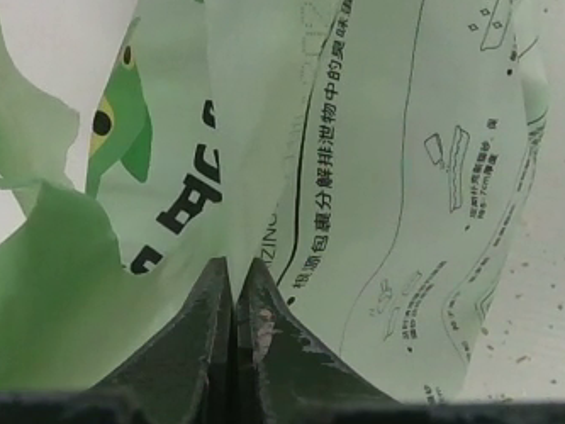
Camera distance of point (304, 233) in cm?
Roughly 15.7 centimeters.
From the camera's point of view, is point (514, 262) or point (402, 22) farther away?
That's point (514, 262).
What distance is point (285, 243) from the camera at in cm?
Roughly 15.3 centimeters from the viewpoint.
